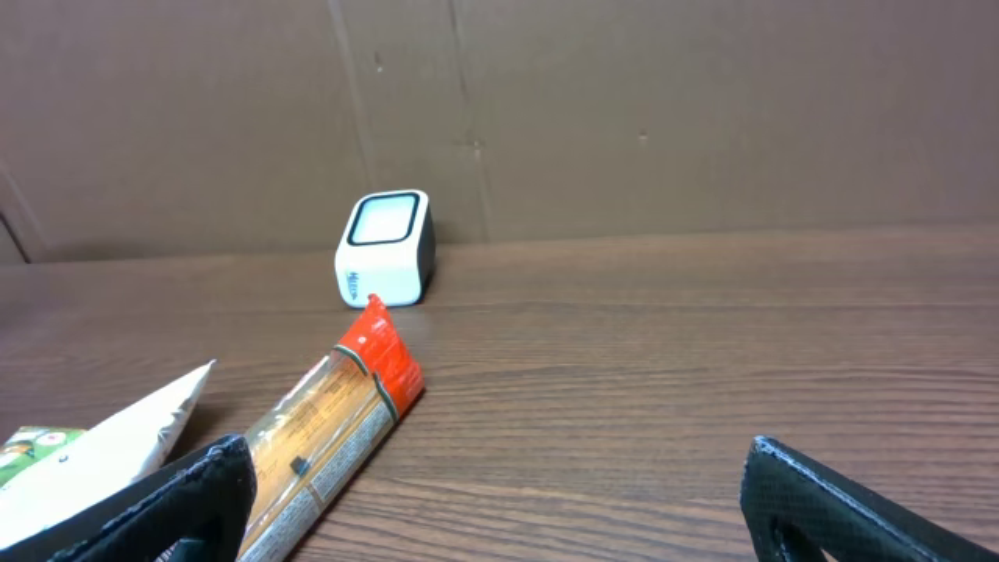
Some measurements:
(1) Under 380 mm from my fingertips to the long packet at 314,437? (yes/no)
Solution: yes
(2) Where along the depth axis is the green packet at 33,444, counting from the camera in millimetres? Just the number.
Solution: 353
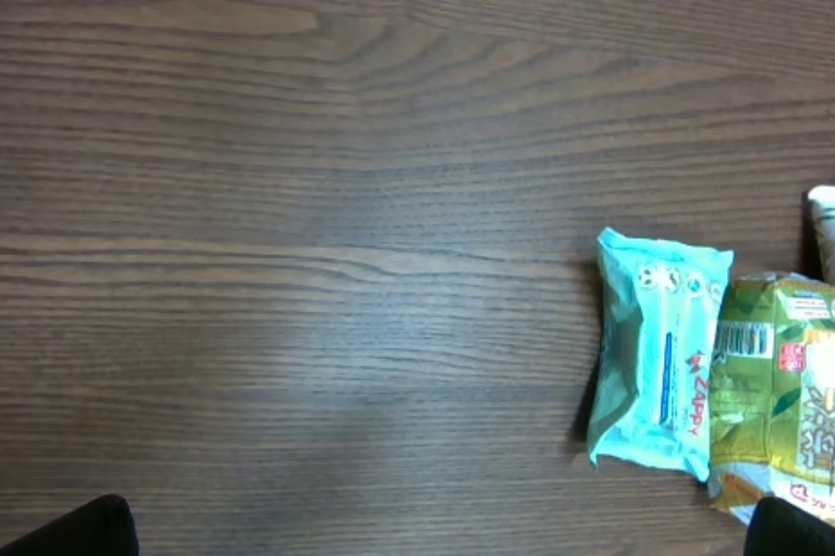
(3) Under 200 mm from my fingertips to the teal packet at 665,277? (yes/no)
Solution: no
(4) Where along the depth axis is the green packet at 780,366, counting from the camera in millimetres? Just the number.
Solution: 315
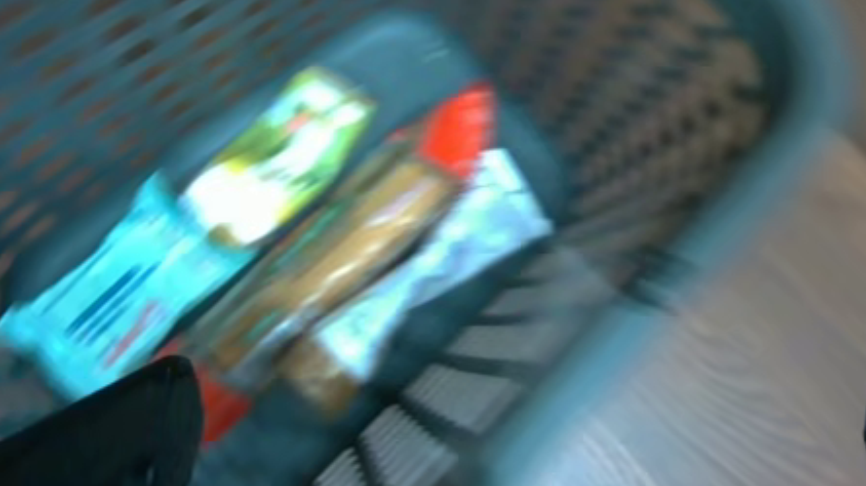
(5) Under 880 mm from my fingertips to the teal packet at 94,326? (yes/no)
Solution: yes
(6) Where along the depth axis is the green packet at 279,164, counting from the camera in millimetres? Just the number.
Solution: 432
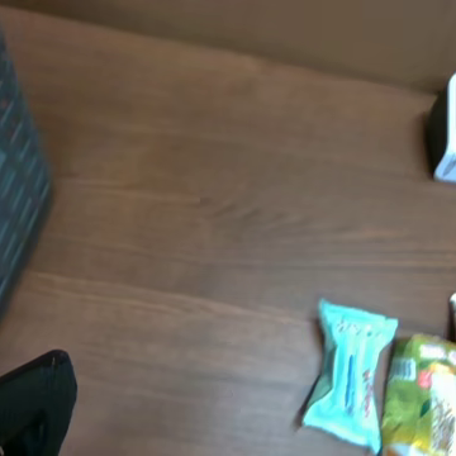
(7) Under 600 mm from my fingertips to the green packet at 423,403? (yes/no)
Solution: yes
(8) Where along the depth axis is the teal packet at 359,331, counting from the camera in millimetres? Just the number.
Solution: 410
